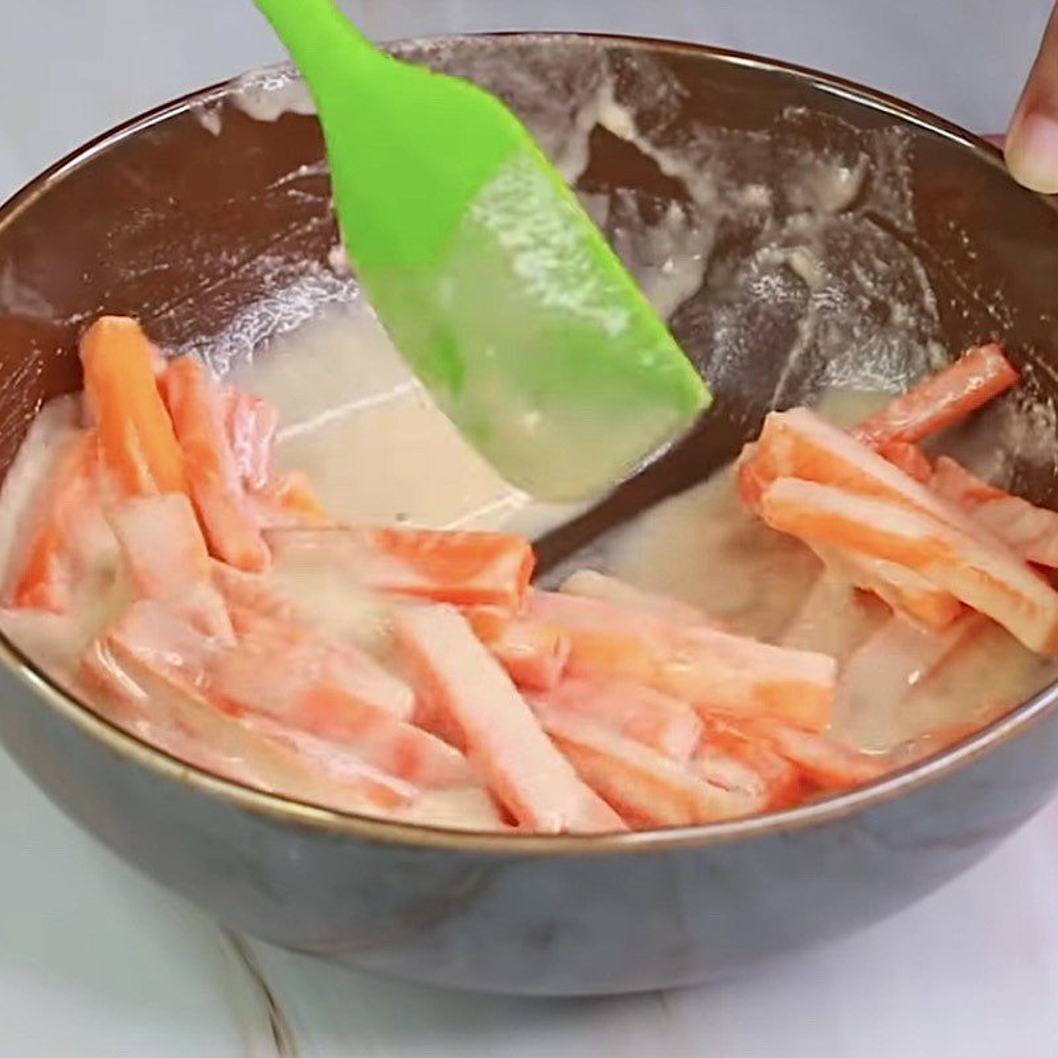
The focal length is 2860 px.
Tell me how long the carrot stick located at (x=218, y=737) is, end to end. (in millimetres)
68

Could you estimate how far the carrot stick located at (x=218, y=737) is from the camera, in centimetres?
55.8

